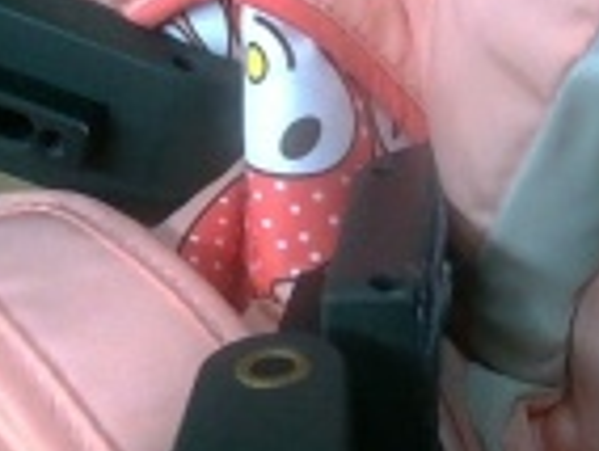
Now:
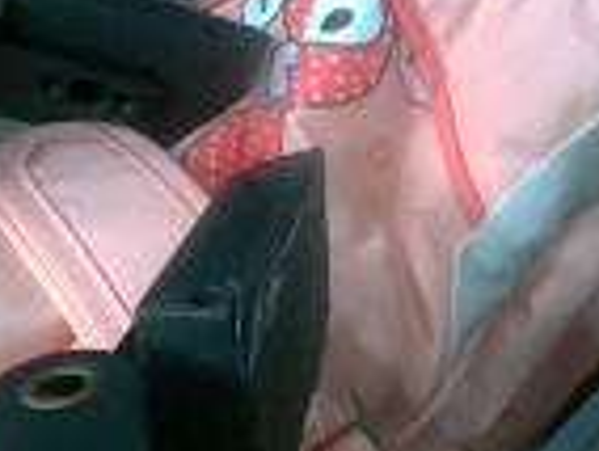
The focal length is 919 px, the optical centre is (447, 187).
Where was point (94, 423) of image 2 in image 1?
on the gripper
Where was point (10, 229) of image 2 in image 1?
moved
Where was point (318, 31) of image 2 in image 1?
moved
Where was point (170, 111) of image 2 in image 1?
moved
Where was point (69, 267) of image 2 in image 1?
moved
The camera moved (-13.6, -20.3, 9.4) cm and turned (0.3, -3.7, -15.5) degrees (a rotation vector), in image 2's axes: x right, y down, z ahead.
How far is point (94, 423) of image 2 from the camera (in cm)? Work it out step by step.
Same point in image 1: it moves with the camera, so can't triangulate
Estimated depth ≈ 6.5 cm
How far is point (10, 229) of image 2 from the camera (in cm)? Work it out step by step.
Same point in image 1: it moved, so can't triangulate
Estimated depth ≈ 12.4 cm
